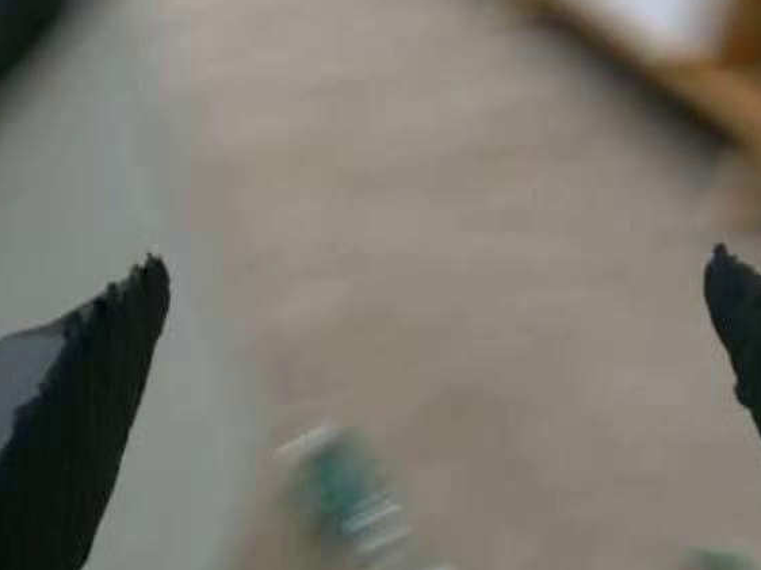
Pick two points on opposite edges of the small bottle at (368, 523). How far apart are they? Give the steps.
Real span ~ 7.0 cm
Edges: (336, 547), (397, 503)
Apparent span = sqrt((397 - 336)**2 + (547 - 503)**2) = 75 px
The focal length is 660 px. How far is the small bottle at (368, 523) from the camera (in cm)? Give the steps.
Distance = focal length * real span / apparent span = 660 * 7.0 / 75 = 61.6 cm
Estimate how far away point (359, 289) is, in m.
0.86
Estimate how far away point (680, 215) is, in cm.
109.5
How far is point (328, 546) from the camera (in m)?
0.63
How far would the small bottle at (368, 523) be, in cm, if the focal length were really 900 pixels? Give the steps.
Distance = focal length * real span / apparent span = 900 * 7.0 / 75 = 84.0 cm
